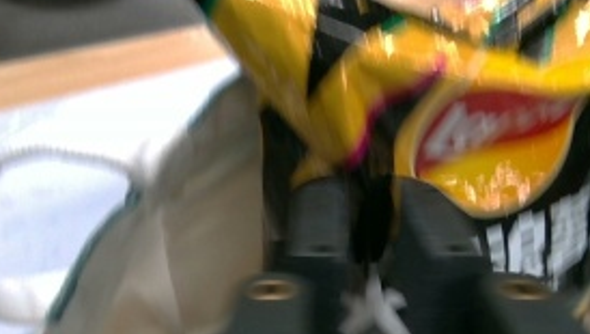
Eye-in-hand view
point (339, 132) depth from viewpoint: 9.7 cm
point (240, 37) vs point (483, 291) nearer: Point (483, 291)
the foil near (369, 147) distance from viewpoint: 9.9 cm
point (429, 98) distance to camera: 9.7 cm
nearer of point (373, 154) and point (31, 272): Point (373, 154)
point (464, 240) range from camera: 7.9 cm
